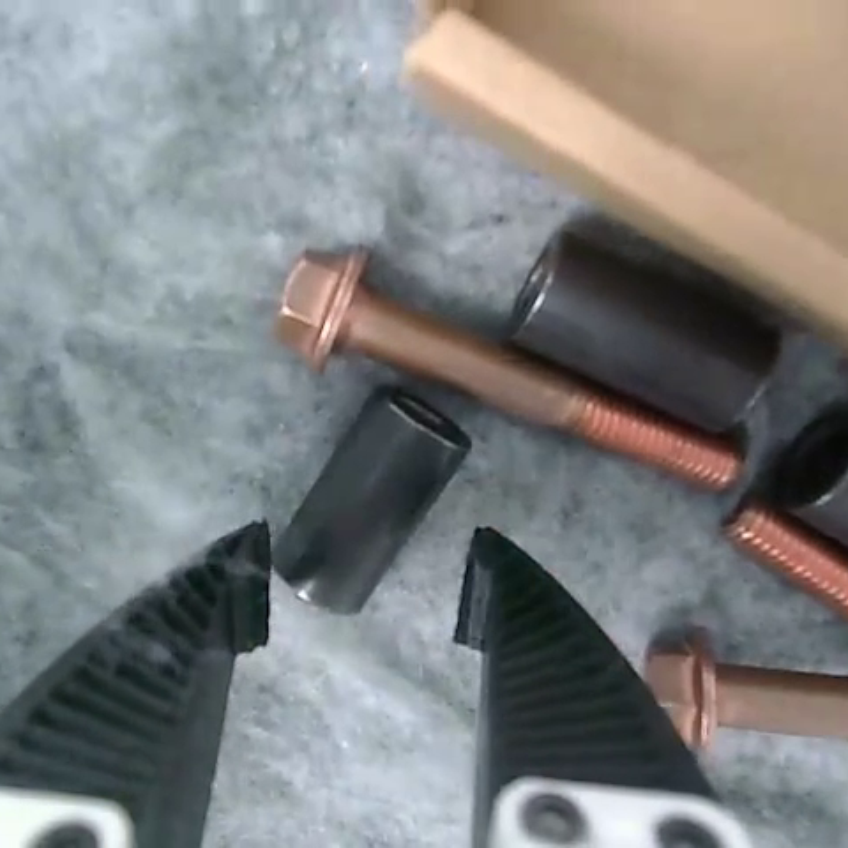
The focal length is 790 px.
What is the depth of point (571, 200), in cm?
12.4
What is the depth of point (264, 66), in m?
0.127
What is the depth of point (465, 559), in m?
0.138
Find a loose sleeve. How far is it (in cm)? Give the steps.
Location: (370, 500)
Edge pixels: (300, 598), (431, 407)
Size in pixels = √((431 − 300)² + (598 − 407)²) = 232 px
True size ≈ 3.8 cm
Distance = focal length × true size / size in pixels = 790 × 3.8 / 232 = 12.9 cm
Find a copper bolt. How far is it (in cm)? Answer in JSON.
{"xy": [454, 354], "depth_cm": 12.3}
